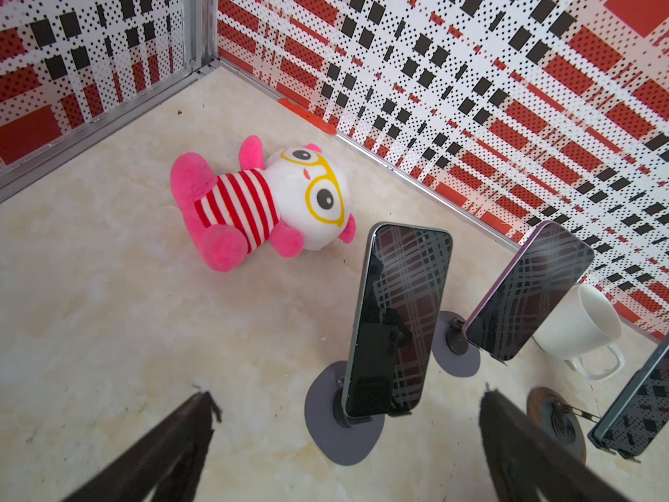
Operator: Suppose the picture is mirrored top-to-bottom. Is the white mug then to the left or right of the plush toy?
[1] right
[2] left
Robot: 1
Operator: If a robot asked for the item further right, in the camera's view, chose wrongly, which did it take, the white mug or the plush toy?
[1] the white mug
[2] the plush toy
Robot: 2
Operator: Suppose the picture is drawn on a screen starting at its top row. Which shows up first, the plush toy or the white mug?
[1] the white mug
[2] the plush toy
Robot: 2
